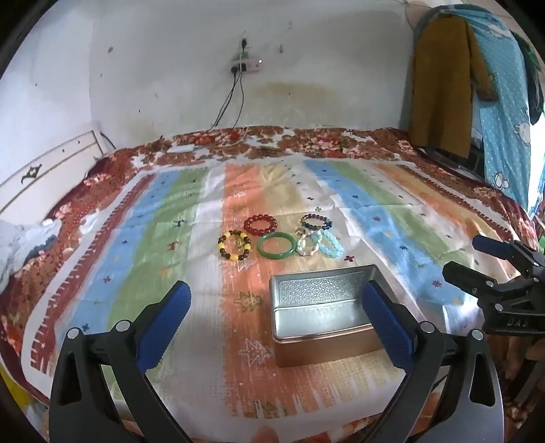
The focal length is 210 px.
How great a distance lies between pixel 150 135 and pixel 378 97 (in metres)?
1.467

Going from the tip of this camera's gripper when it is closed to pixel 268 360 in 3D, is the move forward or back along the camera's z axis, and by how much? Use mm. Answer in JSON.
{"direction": "forward", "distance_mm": 79}

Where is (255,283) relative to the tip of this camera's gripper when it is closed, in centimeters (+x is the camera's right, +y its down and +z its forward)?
(-3.2, 5.7, 18.7)

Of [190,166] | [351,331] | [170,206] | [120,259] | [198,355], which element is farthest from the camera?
[190,166]

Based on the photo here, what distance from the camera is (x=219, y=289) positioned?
299 mm

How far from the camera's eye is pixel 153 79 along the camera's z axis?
809 mm

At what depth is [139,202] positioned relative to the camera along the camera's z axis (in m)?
0.544

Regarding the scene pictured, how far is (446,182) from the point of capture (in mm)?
755

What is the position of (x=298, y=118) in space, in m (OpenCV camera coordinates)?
(0.134, -0.626, 1.121)

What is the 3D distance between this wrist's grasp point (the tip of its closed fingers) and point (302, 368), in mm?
151

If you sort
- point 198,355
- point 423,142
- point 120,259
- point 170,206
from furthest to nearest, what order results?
1. point 423,142
2. point 170,206
3. point 120,259
4. point 198,355

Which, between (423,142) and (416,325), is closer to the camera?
(416,325)

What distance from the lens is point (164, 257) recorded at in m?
0.356

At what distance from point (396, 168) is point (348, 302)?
85.2 centimetres

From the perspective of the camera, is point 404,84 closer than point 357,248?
No

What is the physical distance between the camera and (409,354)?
0.054 metres

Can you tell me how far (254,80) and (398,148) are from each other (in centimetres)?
92.2

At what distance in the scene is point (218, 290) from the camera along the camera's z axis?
0.297 metres

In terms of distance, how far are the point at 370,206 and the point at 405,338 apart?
526mm

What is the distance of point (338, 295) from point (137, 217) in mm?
513

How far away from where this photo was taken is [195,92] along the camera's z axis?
0.920 metres

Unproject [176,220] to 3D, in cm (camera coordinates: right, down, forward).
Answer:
(-23.7, -1.0, 46.2)

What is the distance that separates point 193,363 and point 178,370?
2.2 cm

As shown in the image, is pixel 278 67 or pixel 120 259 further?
pixel 278 67

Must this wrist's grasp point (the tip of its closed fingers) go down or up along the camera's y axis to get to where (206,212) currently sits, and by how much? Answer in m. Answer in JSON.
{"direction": "up", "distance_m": 0.066}

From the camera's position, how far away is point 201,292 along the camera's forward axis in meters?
0.291

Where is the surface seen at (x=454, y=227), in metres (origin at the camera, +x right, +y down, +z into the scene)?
(0.529, 0.008, 0.453)
